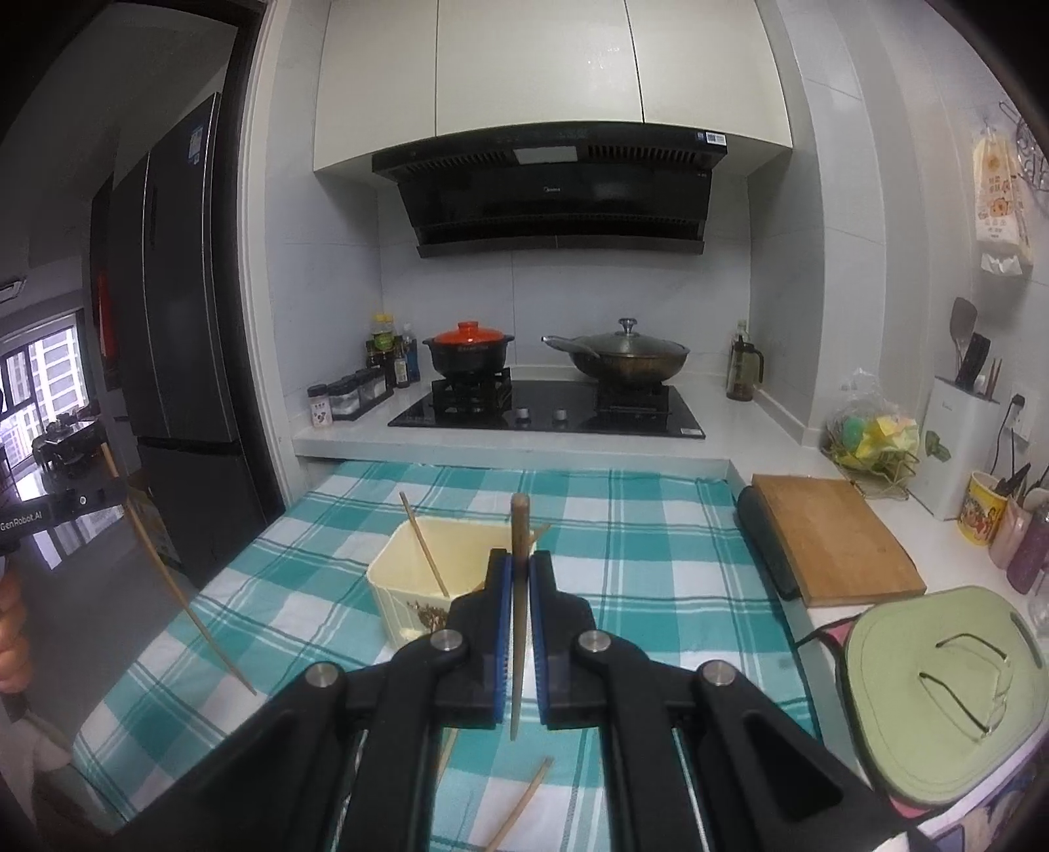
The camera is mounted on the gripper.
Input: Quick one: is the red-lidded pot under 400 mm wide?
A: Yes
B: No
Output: A
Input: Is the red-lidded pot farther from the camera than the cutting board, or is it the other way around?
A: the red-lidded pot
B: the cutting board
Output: A
